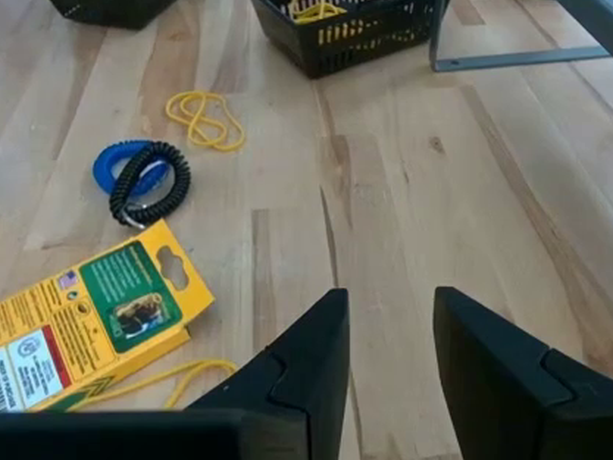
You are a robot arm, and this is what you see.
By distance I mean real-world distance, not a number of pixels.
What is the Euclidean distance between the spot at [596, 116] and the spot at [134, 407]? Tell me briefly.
Estimated: 35.0 cm.
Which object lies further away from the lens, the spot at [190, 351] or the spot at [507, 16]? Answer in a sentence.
The spot at [507, 16] is the farther one.
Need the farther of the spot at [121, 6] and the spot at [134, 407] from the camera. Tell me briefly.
Farther: the spot at [121, 6]
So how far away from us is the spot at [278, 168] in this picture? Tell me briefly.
32.0 cm or so.
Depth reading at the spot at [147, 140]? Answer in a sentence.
It's about 34.6 cm away.
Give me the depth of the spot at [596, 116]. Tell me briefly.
Close to 33.2 cm.
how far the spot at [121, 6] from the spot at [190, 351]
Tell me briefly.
Estimated: 34.5 cm.
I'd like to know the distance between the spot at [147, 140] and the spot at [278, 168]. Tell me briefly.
About 9.8 cm apart.
